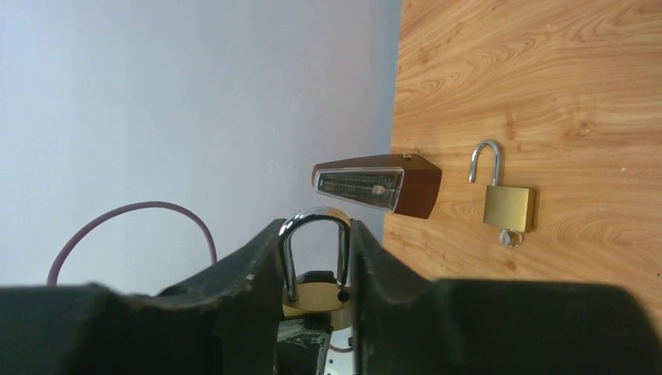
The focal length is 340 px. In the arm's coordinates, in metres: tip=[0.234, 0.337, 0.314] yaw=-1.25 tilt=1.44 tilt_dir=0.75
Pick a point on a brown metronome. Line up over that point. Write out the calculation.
Brown metronome: pixel (375, 183)
Spot straight below the gripper: right of the picture
Error right in the picture ≈ -0.339 m
Error up in the picture ≈ 0.118 m
Picture right, in the arm's axes = (cos(yaw), sin(yaw)) = (cos(-1.25), sin(-1.25)) = (0.315, -0.949)
Picture up, in the arm's axes = (-sin(yaw), cos(yaw)) = (0.949, 0.315)
Move = error right * picture right + error up * picture up = -0.339 * (0.315, -0.949) + 0.118 * (0.949, 0.315) = (0.005, 0.359) m
Target = tip + move = (0.234, 0.337) + (0.005, 0.359) = (0.239, 0.696) m
Length of the move = sqrt(0.005^2 + 0.359^2) = 0.359 m
Lined up before moving (within 0.02 m)? 0.359 >= 0.02, so no
